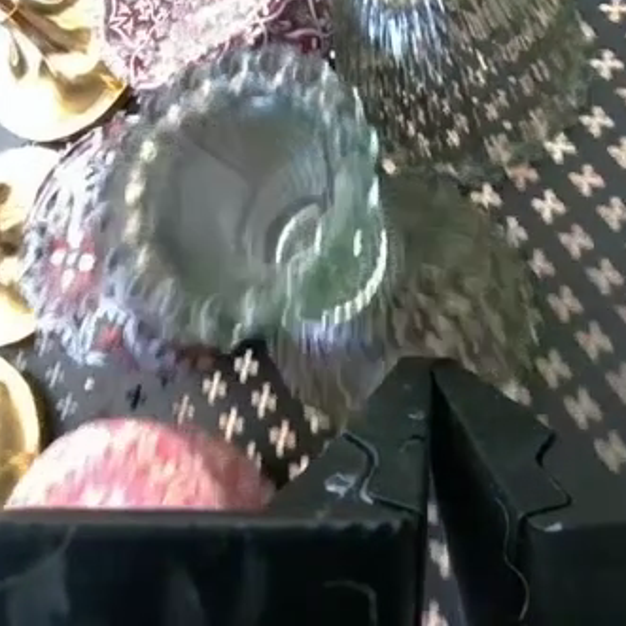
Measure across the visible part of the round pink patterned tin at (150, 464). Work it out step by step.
True size ≈ 4.4 cm
Endpoints: (33, 463), (254, 465)
Apparent size = √((254 − 33)² + (465 − 463)²) = 221 px
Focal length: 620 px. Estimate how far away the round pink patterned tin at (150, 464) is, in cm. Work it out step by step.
Distance = focal length × true size / apparent size = 620 × 4.4 / 221 = 12.3 cm
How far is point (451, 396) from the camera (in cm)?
8.7
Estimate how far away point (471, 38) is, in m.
0.122
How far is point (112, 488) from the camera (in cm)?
11.3
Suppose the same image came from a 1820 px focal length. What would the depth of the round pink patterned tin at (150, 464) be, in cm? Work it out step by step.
Distance = focal length × true size / apparent size = 1820 × 4.4 / 221 = 36.2 cm
